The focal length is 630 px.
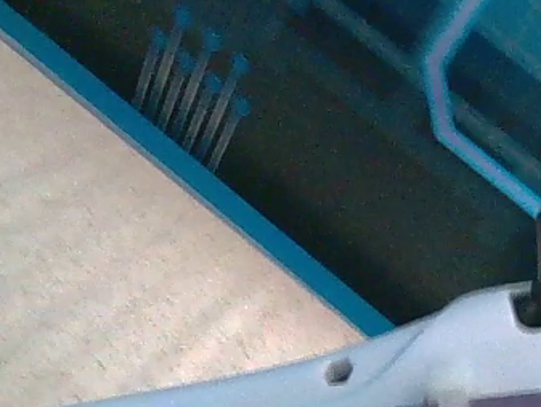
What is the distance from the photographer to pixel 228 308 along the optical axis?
1.931 ft

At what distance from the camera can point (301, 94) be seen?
0.603 m

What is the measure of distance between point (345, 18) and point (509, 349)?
1.562 feet

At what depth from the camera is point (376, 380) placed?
112 mm

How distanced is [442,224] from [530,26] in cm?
19.5

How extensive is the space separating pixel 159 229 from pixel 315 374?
20.26 inches

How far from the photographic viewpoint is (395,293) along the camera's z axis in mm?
642

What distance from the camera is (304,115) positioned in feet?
2.005

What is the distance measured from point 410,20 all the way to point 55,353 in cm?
38.5

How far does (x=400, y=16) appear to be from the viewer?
0.515 meters

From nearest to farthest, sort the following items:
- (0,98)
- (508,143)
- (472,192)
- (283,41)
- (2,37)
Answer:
(508,143) < (472,192) < (283,41) < (0,98) < (2,37)

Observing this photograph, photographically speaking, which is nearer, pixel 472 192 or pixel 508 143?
pixel 508 143

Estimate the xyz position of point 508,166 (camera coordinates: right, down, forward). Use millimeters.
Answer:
(202, -32, 514)

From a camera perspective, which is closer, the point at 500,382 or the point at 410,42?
the point at 500,382

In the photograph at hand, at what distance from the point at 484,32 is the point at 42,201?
0.407 meters

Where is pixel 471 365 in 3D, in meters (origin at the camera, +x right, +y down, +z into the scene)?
(0.036, 0.029, 0.105)

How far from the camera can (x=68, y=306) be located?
0.532m

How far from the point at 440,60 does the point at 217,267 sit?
11.10 inches

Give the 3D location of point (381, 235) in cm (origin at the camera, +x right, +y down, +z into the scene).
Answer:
(11.2, 3.2, 62.1)

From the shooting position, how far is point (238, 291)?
0.604 metres

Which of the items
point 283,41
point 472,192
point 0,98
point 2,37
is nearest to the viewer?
point 472,192

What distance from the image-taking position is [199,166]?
0.708m
